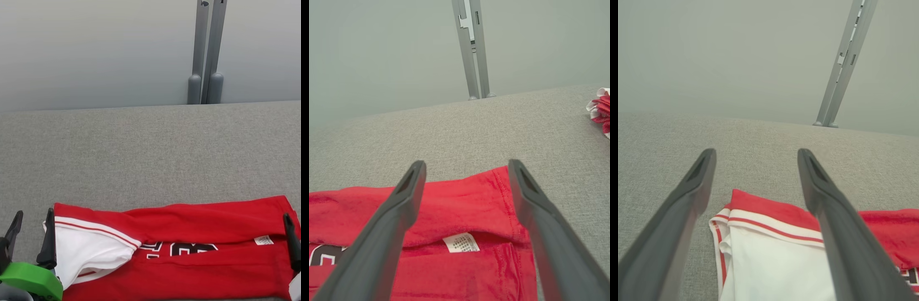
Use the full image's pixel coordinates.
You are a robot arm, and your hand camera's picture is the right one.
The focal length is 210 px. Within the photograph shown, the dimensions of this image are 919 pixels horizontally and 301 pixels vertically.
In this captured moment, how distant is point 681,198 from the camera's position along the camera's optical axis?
7.2cm

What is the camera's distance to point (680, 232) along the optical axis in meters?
0.064

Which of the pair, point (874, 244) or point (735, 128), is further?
point (735, 128)

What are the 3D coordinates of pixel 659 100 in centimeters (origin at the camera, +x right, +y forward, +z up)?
(-39.7, 70.7, 18.2)

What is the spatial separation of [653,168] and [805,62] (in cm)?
61.4

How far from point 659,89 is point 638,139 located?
1.449ft

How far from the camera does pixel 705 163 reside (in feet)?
0.294

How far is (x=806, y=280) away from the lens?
169mm

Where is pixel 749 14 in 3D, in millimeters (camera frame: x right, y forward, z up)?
(-58, 600, 414)

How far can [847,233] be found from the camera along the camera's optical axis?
2.70 inches

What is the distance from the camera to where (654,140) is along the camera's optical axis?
1.077 feet

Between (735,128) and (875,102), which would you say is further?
(875,102)

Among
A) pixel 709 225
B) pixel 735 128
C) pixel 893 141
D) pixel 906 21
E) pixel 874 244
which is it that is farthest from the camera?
pixel 906 21

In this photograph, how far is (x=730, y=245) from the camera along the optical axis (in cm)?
18.5

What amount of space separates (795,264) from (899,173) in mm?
268

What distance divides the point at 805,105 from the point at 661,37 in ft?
1.784

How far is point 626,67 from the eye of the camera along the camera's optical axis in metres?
0.627
